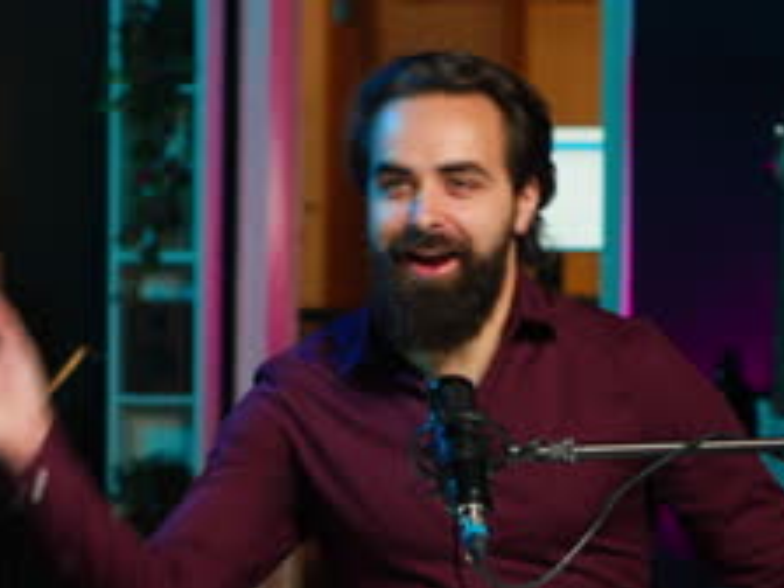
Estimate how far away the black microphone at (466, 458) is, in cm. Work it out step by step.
Edge pixels: (448, 376), (479, 562)
Physical size across the view ≈ 12.2 cm
Size in the image = √((479 − 448)² + (562 − 376)²) = 189 px
Focal length ≈ 4620 px
Depth = focal length × physical size / size in the image = 4620 × 12.2 / 189 = 298.2 cm
